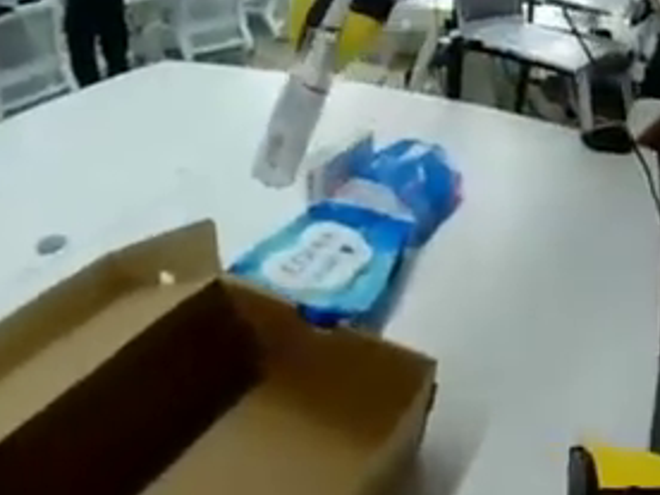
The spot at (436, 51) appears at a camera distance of 2.294 m.
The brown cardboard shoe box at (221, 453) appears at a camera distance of 0.305 m.
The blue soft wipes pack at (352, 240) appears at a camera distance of 0.458 m.
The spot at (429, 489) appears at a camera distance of 0.287 m.
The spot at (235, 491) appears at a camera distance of 0.282 m.
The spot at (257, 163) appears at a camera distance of 0.382 m.
